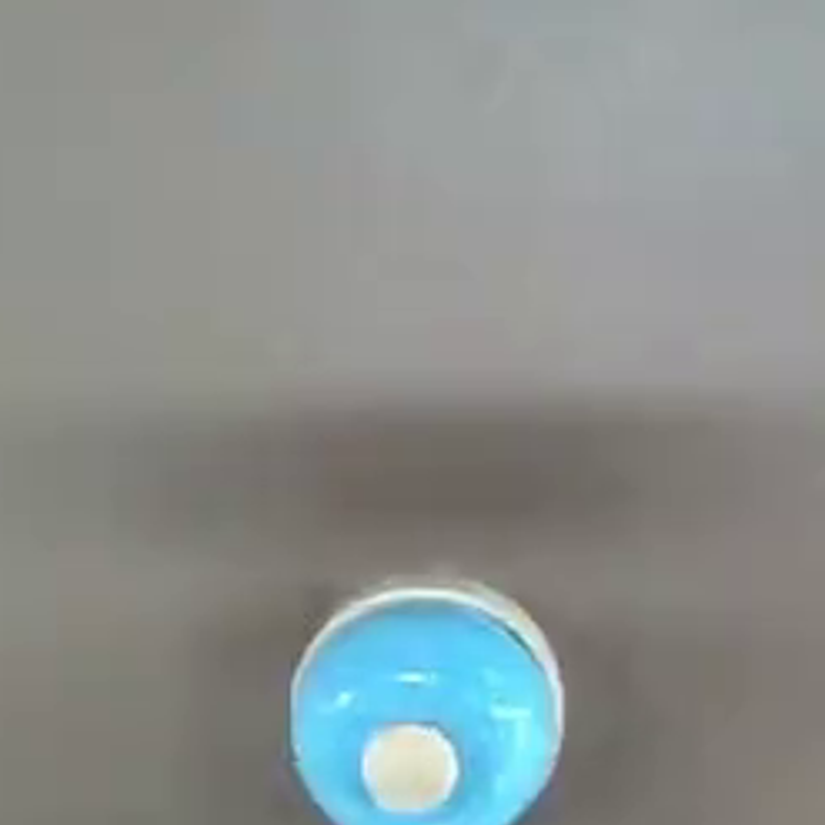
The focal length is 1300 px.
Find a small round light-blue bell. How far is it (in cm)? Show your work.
Pixel: (429, 709)
Endpoints: (292, 719), (562, 719)
Span in pixels = 562 - 292 = 270 px
Actual span ≈ 6.1 cm
Distance from the camera = focal length * actual span / span in pixels = 1300 * 6.1 / 270 = 29.4 cm
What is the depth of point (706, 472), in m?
0.29
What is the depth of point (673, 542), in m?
0.30
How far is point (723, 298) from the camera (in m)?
0.28
